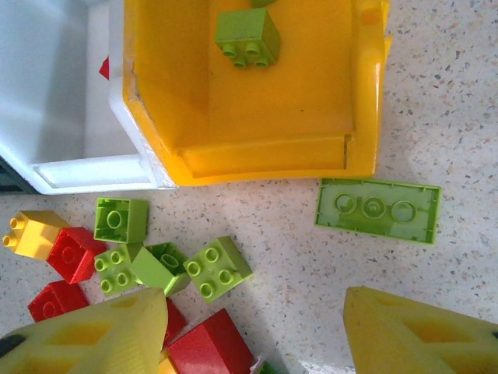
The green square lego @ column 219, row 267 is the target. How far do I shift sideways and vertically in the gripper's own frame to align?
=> left 0.8in, down 2.3in
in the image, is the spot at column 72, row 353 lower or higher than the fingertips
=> lower
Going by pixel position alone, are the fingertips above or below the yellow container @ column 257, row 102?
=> below
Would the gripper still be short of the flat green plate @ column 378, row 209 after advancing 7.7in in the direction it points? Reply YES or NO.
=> NO
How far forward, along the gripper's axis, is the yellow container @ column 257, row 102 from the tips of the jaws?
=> 5.7in
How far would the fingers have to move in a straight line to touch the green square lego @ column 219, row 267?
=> 4.1in
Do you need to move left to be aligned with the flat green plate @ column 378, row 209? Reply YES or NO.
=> NO
